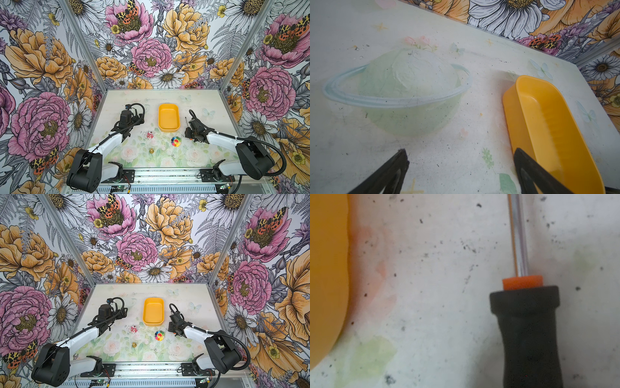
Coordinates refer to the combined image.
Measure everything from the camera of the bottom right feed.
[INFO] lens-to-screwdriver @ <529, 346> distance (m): 0.083
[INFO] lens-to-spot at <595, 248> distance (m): 0.088
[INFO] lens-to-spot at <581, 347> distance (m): 0.094
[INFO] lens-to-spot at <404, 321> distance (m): 0.125
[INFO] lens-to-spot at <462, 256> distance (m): 0.110
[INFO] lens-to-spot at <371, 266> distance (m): 0.130
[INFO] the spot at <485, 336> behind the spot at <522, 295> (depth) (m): 0.028
